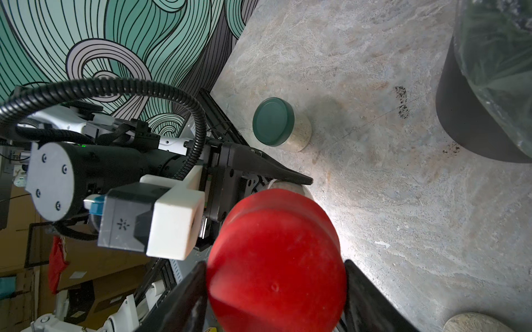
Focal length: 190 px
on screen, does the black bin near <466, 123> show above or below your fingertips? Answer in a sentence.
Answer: In the picture, the black bin near <466, 123> is above the fingertips.
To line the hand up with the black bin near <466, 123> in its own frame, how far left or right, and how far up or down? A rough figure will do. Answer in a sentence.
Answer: It's 22 cm right and 3 cm up in the gripper's frame.
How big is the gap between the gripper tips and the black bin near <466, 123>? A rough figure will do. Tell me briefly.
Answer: Something like 27 cm.
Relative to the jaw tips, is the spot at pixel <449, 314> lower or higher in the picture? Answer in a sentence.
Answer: In the picture, the spot at pixel <449, 314> appears lower than the jaw tips.
